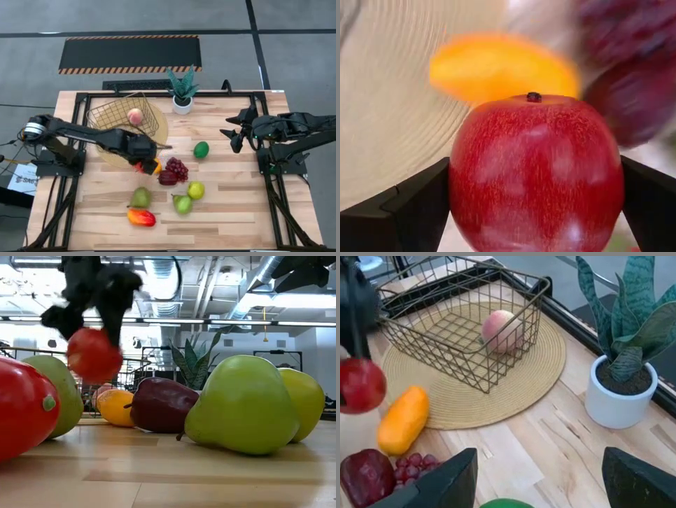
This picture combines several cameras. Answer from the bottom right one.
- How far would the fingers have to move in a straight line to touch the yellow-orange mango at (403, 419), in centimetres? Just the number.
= 35.4
